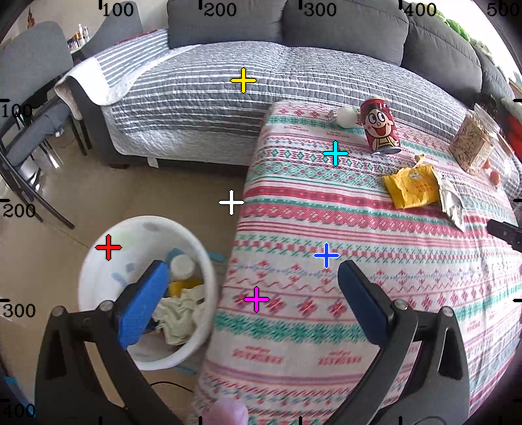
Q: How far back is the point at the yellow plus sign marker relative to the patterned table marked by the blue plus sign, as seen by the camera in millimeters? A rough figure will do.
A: About 201 mm
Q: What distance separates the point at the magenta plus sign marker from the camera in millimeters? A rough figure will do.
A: About 160 mm
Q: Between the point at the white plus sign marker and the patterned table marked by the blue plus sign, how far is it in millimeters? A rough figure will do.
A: About 475 mm
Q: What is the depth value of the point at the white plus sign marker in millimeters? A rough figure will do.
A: About 631 mm
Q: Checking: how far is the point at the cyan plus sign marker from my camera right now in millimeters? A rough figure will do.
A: About 268 mm
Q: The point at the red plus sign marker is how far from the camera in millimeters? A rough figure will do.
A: About 218 mm
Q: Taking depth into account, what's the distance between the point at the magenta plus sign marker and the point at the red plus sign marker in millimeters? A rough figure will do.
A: About 210 mm
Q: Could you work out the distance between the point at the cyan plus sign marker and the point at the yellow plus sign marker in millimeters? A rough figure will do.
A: About 271 mm
